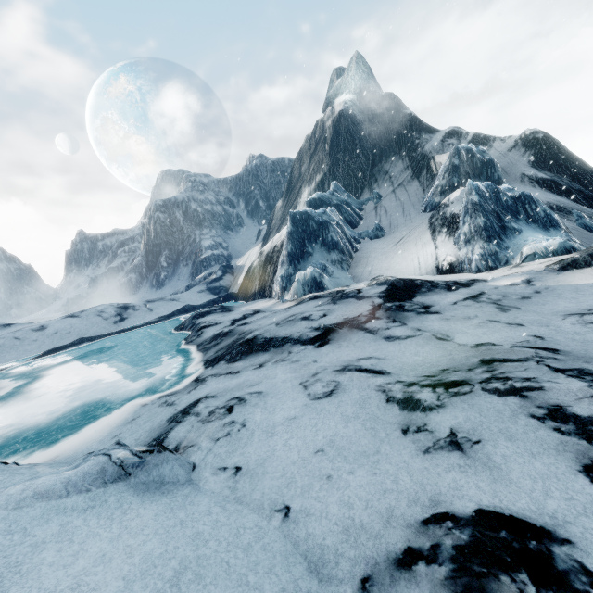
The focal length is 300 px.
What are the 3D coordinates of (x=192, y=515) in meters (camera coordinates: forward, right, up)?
(3.60, -1.26, -2.66)

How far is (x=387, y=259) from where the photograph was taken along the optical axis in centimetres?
2369

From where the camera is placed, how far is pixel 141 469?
4562mm

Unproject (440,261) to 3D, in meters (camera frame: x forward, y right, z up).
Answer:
(19.89, 9.67, 2.33)

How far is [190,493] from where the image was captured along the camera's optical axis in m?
4.09

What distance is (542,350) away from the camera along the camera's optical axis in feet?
20.0

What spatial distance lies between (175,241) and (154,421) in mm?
62150

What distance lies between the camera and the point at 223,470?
4.55 m

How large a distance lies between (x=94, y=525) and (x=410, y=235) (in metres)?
26.0

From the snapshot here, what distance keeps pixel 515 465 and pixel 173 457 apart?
470 centimetres

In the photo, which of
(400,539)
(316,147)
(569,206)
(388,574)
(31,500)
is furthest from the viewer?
(316,147)

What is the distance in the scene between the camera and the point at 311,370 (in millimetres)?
8016

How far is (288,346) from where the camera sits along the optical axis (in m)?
10.3

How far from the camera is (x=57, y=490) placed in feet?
13.4

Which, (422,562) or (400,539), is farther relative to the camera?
(400,539)

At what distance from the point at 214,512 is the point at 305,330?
25.3ft

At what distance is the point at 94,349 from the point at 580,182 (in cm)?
4251

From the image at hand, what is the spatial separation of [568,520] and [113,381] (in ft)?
50.8

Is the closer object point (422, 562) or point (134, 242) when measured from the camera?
point (422, 562)

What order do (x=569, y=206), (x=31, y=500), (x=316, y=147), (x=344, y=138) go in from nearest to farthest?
(x=31, y=500), (x=569, y=206), (x=344, y=138), (x=316, y=147)

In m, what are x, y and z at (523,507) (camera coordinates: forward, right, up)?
(2.88, 2.20, -2.04)

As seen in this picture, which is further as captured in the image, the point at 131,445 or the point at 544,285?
the point at 544,285

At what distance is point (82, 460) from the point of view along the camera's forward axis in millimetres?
4957
